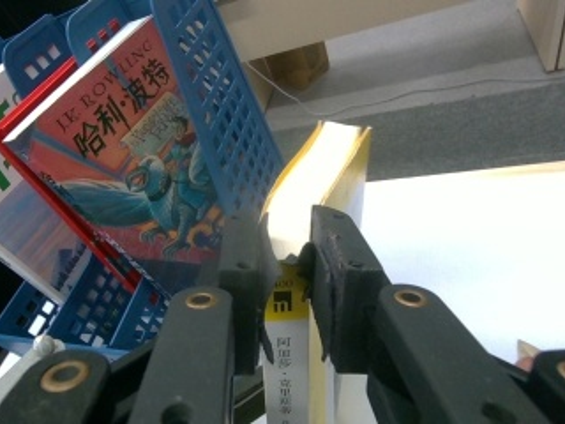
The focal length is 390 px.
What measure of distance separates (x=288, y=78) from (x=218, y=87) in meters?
1.722

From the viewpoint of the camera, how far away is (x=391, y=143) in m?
1.464

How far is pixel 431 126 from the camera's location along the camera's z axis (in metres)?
1.464

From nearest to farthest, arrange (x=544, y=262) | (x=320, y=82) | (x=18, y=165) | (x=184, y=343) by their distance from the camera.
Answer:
(x=184, y=343) < (x=18, y=165) < (x=544, y=262) < (x=320, y=82)

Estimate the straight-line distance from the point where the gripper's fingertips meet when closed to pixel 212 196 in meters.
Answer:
0.282

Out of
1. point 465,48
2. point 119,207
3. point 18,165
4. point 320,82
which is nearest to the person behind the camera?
point 18,165

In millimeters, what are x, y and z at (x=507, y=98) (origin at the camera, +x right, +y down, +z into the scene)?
(801, -408, 1437)

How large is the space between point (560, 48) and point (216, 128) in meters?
1.582

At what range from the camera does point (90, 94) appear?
26.9cm

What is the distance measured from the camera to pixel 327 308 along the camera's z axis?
8.4 cm

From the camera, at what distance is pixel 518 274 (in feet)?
1.071

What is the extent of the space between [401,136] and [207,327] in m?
1.514

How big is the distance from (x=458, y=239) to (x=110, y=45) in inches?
13.59

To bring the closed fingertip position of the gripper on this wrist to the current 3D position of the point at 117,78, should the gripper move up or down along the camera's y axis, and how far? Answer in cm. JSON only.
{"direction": "up", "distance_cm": 11.0}

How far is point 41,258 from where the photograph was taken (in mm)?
332

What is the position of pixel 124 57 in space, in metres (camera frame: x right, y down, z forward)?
(-0.124, -0.121, 0.291)

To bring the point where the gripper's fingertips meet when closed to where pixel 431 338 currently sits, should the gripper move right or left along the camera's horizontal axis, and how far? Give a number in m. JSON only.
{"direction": "right", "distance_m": 0.024}

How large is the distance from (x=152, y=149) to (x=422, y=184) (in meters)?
0.282

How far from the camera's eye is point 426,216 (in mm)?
393

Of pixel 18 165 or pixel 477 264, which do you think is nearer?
pixel 18 165

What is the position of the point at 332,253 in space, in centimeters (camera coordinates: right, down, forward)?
(1.1, 0.9, 8.6)

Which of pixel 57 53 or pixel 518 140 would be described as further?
pixel 518 140

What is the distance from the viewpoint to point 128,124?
29.7 centimetres

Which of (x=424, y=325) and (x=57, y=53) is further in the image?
(x=57, y=53)

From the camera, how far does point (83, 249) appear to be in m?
0.372

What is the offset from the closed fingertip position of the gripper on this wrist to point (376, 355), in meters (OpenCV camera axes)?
(0.019, 0.021, -0.037)

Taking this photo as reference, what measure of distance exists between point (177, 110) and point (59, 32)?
154 mm
